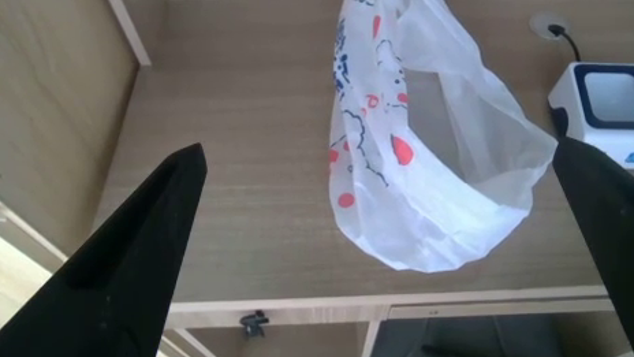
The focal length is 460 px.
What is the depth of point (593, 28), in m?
0.654
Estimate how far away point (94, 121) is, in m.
0.523
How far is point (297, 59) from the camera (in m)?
0.616
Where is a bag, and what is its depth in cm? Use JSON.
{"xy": [398, 194], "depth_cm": 42.0}
